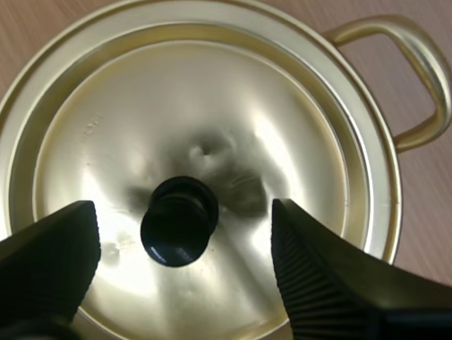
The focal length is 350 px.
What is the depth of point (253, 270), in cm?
14.3
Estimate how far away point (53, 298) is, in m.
0.096
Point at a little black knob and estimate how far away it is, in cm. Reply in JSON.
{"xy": [178, 221], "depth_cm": 11.4}
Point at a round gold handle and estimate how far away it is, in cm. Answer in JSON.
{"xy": [437, 75], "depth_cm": 11.2}
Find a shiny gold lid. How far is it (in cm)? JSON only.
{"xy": [198, 116], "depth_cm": 14.3}
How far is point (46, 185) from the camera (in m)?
0.148
